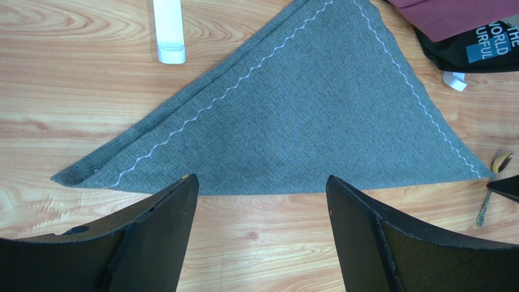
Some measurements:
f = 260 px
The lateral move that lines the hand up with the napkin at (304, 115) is 5.9 cm to the right.
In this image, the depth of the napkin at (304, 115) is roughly 37.9 cm.
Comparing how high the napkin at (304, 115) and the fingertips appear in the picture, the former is higher.
